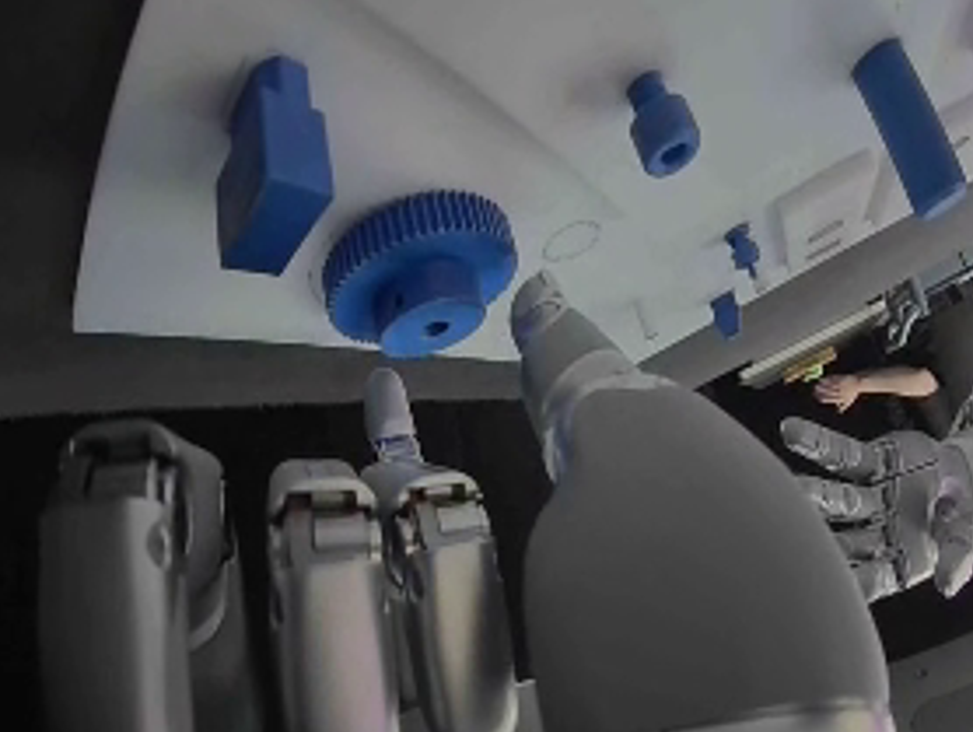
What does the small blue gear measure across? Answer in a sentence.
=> The small blue gear is approximately 5.4 cm in width.
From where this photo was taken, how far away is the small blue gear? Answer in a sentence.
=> The z-distance from the camera to the small blue gear is 12.2 cm.
